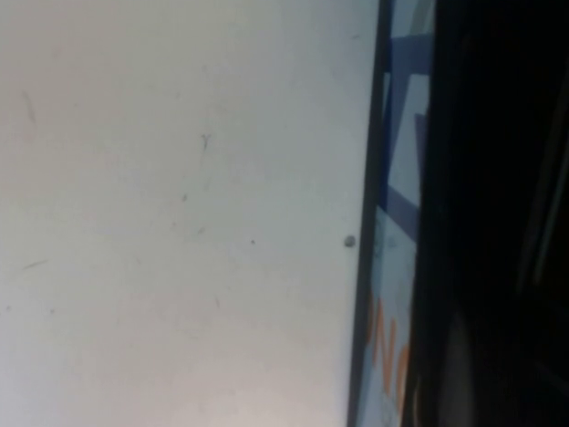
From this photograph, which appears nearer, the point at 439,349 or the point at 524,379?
the point at 524,379

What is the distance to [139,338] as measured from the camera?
0.495 feet

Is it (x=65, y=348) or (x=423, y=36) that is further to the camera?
(x=65, y=348)

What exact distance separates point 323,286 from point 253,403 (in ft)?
0.132

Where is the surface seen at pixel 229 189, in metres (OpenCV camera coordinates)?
(-0.014, -0.006, 0.143)

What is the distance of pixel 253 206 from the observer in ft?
0.474

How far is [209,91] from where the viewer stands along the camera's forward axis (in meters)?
0.137

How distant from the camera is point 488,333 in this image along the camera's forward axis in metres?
0.092

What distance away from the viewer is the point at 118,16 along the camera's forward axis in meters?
0.133

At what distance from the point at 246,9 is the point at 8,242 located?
84 mm

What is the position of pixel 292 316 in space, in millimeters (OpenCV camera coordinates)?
(2, 28, 152)

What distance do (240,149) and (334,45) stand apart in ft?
0.112

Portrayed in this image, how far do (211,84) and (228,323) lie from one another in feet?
0.209

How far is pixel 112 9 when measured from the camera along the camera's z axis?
0.434 feet

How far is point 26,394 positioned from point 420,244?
11.5cm

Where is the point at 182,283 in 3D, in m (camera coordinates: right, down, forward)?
(-0.027, 0.019, 0.148)

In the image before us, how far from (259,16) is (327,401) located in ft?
0.346

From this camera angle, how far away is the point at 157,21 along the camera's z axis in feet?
0.437

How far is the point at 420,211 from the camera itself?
0.108 m

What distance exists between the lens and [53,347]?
0.150 meters

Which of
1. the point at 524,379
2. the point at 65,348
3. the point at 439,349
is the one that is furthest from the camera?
the point at 65,348

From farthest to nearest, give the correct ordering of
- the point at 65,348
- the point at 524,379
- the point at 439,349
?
the point at 65,348 → the point at 439,349 → the point at 524,379

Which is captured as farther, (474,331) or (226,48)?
(226,48)
